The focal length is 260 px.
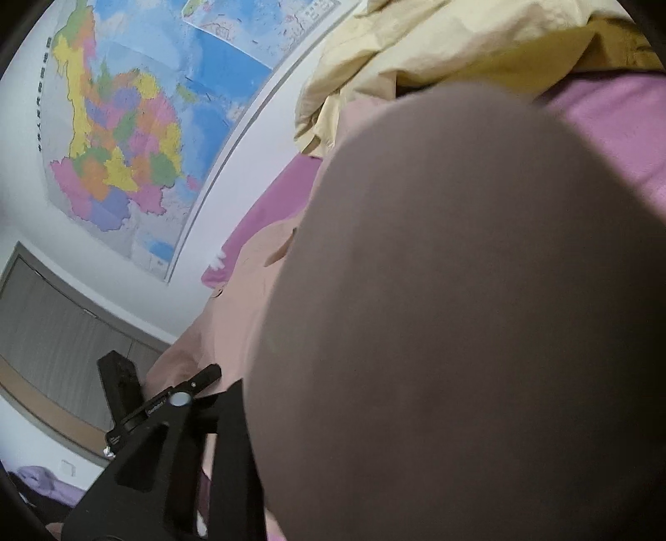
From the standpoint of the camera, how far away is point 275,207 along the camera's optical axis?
35.7 cm

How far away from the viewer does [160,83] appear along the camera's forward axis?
236 mm

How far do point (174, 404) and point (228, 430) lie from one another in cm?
2.4

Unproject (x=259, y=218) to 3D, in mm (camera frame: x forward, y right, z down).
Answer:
(376, -117, -82)

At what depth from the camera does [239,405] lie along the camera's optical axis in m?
0.067

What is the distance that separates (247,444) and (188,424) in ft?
0.074

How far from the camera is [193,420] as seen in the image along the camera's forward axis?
61 mm

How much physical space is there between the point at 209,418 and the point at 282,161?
0.322 meters

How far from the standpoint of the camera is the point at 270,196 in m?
0.347

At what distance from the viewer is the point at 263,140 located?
295 millimetres

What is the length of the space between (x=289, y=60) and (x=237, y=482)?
1.090 ft

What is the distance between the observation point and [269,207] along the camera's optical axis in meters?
0.360

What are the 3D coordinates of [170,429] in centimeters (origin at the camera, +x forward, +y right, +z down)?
(5.2, -4.8, 4.6)

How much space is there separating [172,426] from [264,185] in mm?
344

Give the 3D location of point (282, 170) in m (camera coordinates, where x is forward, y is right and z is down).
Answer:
(0.324, -0.073, -0.137)

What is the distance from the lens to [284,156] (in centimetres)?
31.2

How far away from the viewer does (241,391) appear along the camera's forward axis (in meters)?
0.072
